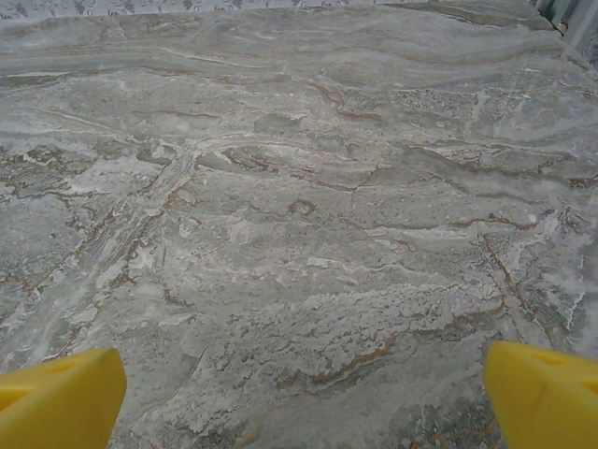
How far back from the lens is pixel (560,387)? (Unit: cm) A rough figure will do. Write numbers in words.
=> Seven centimetres
please estimate depth for pixel (73,86)
(Unit: cm) A rough figure will do. Write numbers in words.
=> Twenty-nine centimetres
At what distance from the camera does pixel (104,258) appear? (Unit: cm) A rough figure will do. Write numbers in words.
=> Nineteen centimetres
Depth to pixel (556,318), please. (Unit: cm) A rough figure will do. Write numbers in words.
=> Sixteen centimetres
How much farther than pixel (344,194) is pixel (92,122) from the camera? (Unit: cm) A rough figure will do. Write numbers in words.
=> Five centimetres
